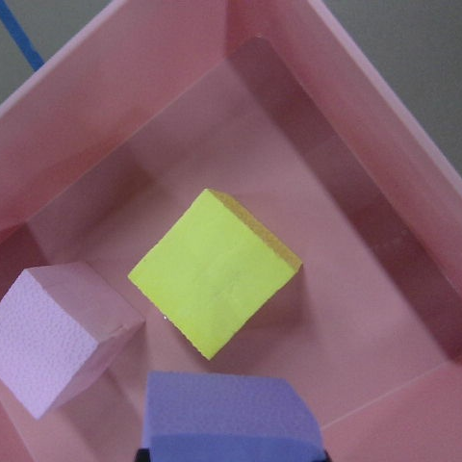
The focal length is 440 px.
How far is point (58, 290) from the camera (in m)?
0.25
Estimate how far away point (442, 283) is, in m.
0.25
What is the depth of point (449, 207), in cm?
17.5
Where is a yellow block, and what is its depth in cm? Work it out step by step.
Location: (213, 270)
Endpoints: (171, 227), (256, 312)
Size in the image = √((256 − 171)² + (312 − 227)²) = 120 px
True size ≈ 5.9 cm
Distance from the camera = focal length × true size ÷ size in the image = 440 × 5.9 ÷ 120 = 21.6 cm
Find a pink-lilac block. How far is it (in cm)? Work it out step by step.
Location: (54, 337)
Endpoints: (5, 386), (100, 279)
Size in the image = √((100 − 5)² + (386 − 279)²) = 143 px
True size ≈ 8.4 cm
Distance from the camera = focal length × true size ÷ size in the image = 440 × 8.4 ÷ 143 = 25.8 cm
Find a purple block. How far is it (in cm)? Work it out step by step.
Location: (232, 415)
Endpoints: (144, 416), (313, 416)
Size in the image = 313 − 144 = 169 px
True size ≈ 4.5 cm
Distance from the camera = focal length × true size ÷ size in the image = 440 × 4.5 ÷ 169 = 11.7 cm
